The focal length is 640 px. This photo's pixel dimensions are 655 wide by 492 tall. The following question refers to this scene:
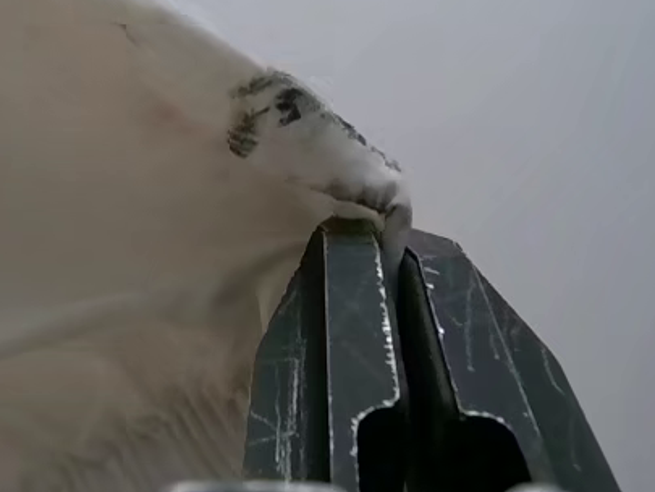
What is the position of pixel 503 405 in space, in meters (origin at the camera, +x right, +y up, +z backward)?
(0.017, -0.015, -0.063)

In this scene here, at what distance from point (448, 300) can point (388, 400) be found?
0.049ft

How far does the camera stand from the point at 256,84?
0.075 metres

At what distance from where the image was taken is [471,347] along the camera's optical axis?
2.65 inches

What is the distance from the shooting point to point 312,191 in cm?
8.4

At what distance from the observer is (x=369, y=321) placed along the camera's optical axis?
0.225 feet

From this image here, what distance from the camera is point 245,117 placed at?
0.247ft

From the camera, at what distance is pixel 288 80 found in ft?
0.244

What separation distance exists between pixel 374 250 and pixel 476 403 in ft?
0.071

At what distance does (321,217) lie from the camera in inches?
3.46

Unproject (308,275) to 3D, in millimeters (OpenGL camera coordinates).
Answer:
(-2, -3, -75)

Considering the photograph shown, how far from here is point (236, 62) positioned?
78 mm

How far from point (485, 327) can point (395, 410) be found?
1.5 cm

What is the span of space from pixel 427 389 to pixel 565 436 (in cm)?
1.4

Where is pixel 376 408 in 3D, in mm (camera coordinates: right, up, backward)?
(5, -15, -61)

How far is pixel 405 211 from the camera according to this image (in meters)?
0.080

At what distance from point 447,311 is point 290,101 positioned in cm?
3.0
